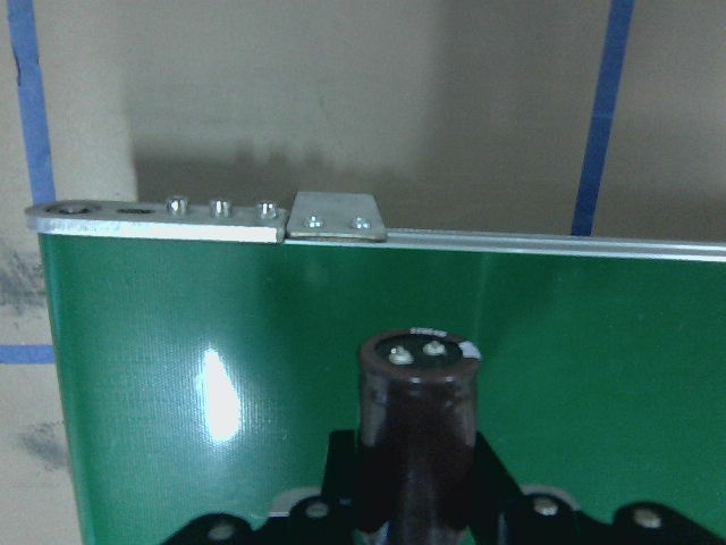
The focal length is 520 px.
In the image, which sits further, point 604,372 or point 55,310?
point 604,372

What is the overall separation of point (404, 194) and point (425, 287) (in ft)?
0.235

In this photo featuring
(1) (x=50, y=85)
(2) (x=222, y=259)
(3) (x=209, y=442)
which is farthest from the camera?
(1) (x=50, y=85)

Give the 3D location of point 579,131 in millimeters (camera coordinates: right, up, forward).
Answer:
(95, 63, 236)

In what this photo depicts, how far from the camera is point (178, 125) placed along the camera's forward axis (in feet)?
0.737

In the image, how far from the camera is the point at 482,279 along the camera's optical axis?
0.598 feet

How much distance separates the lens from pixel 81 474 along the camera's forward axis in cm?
19.4

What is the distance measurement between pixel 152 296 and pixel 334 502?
98 mm

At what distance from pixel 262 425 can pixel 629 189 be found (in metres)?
0.195

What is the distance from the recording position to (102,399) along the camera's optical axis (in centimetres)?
18.5

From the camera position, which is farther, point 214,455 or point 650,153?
point 650,153

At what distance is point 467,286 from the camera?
0.599 ft

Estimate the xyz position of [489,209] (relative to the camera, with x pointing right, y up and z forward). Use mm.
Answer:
(57, 29, 245)

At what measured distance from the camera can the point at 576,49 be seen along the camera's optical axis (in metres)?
0.225

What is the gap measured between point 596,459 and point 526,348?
60 mm

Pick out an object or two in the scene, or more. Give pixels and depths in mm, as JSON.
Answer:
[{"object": "capacitor", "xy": [419, 416], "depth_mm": 128}]

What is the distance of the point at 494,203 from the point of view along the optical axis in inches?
9.61

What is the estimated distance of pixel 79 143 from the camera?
0.736ft
